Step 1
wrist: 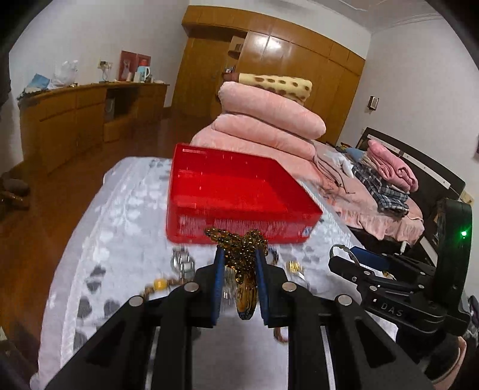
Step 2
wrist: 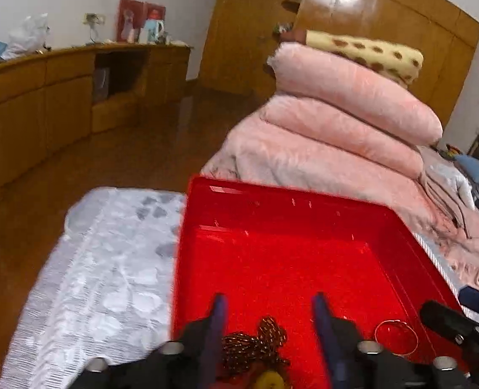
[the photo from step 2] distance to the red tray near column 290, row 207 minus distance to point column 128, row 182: -92.8 cm
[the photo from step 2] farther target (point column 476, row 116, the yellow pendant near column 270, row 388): point column 476, row 116
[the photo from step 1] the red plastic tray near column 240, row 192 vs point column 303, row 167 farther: point column 303, row 167
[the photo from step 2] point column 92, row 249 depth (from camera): 22.8 cm
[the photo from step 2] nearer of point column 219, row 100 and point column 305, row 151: point column 305, row 151
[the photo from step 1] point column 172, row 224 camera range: 22.1 cm
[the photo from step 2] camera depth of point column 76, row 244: 22.8 cm
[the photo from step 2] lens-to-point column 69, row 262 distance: 20.8 cm
